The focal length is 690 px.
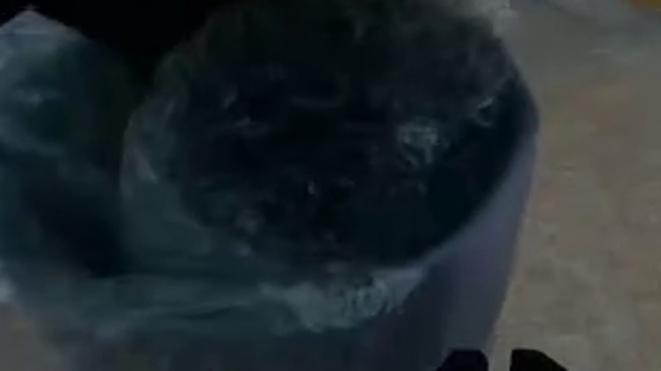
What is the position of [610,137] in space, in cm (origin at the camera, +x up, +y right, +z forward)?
(1.8, 10.4, 24.7)

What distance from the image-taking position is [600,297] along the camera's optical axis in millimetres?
195

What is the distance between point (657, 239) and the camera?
0.209 m

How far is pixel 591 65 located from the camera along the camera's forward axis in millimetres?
282

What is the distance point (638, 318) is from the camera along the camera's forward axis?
7.40 inches

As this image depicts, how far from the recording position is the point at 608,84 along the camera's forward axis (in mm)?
271

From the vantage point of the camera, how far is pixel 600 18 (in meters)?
0.305

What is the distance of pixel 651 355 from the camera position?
17.8cm

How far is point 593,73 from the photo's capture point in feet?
0.910

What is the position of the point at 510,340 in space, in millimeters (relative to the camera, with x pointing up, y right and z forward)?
(-44, 51, 189)

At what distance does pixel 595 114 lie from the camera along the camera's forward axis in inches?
10.15

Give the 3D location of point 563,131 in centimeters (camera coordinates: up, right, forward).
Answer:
(2.1, 8.7, 25.3)
